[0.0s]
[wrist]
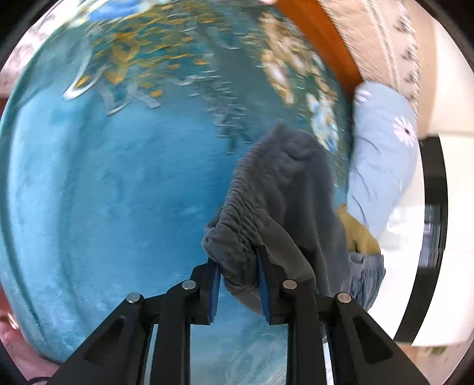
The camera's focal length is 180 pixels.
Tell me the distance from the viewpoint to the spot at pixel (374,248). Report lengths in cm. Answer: 39.5
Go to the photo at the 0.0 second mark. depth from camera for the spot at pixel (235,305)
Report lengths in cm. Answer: 21.6
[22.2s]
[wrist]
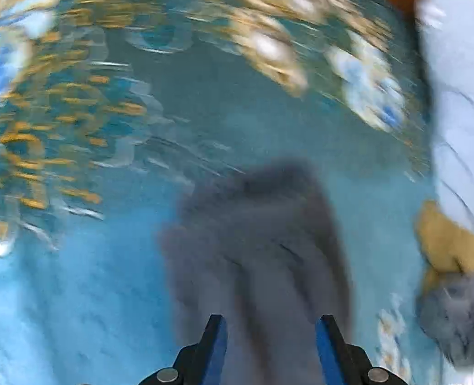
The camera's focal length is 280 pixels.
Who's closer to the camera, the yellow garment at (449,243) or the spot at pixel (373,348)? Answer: spot at pixel (373,348)
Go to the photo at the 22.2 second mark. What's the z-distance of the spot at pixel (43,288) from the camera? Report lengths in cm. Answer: 13.9
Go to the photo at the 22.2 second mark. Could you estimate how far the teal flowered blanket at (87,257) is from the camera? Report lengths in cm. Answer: 15.8
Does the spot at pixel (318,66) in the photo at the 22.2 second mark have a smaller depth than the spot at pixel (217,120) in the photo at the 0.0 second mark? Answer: No
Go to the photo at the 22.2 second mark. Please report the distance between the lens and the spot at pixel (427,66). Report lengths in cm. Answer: 52.2
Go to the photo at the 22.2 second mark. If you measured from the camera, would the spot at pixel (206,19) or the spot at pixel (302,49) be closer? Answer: spot at pixel (206,19)
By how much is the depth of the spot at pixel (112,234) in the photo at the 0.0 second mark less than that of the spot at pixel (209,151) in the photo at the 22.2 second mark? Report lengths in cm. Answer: 9.6
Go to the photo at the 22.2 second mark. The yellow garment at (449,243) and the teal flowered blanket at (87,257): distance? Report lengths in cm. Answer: 50.9
